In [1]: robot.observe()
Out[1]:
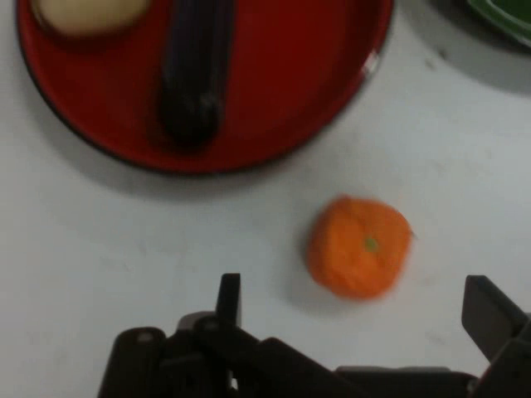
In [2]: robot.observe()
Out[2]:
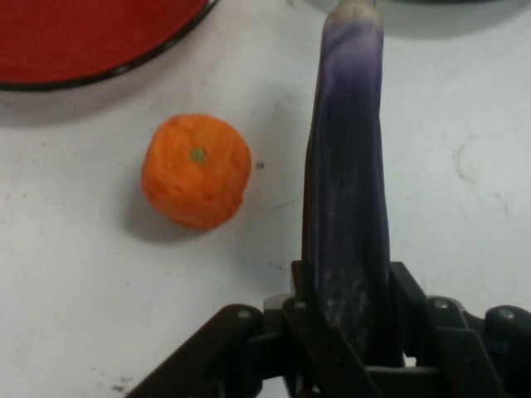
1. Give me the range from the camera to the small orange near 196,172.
The camera is 252 mm from the small orange near 196,172.
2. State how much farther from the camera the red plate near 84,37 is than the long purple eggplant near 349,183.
The gap is 131 mm.
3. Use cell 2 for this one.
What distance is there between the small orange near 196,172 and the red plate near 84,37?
My estimate is 133 mm.
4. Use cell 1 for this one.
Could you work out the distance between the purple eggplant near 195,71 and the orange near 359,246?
Roughly 143 mm in a straight line.
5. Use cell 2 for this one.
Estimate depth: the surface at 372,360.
I'd estimate 160 mm.
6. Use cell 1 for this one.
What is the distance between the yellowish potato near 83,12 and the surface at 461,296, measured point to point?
Roughly 292 mm.
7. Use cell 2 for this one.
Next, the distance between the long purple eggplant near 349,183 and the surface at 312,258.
Best guess: 31 mm.
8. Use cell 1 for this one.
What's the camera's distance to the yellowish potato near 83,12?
It's 316 mm away.
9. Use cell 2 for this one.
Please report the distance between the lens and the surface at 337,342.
The depth is 111 mm.
